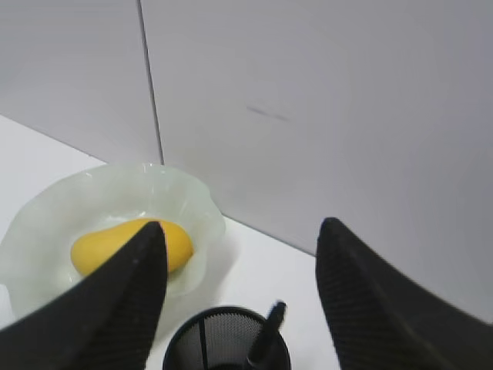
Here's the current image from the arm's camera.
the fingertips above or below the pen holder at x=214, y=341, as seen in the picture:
Above
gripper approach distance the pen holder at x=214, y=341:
113 millimetres
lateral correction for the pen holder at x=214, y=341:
Left
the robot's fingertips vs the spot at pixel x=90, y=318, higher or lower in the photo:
Higher
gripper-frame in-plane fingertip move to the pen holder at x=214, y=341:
21 millimetres to the left, then 167 millimetres down
